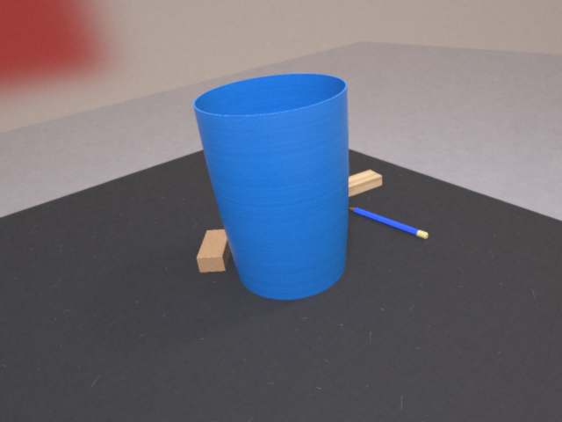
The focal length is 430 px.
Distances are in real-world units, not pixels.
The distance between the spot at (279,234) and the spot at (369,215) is 0.193 metres.
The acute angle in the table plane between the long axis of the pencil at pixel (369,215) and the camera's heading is 39°.
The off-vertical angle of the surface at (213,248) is 90°.
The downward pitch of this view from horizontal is 29°.
